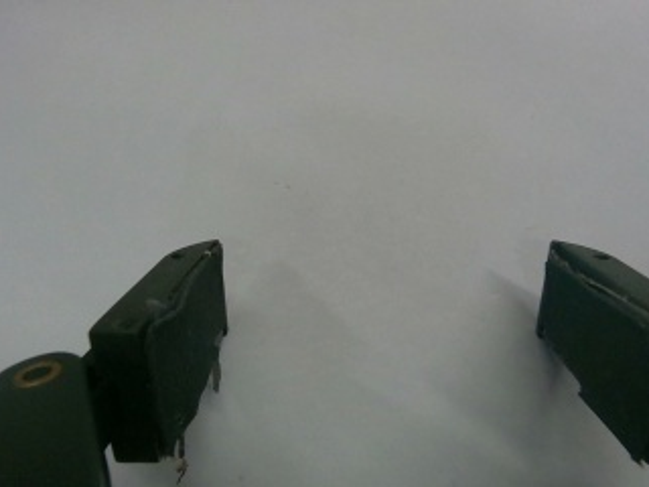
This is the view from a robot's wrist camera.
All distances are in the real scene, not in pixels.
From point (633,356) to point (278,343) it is 69mm.
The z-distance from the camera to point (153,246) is 116mm.
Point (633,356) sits 62mm from the camera.
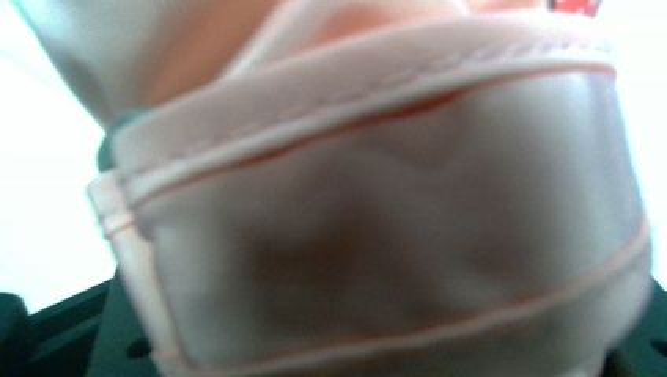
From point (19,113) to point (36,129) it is 23mm.
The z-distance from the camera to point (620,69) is 299mm.
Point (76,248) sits 264mm from the camera.
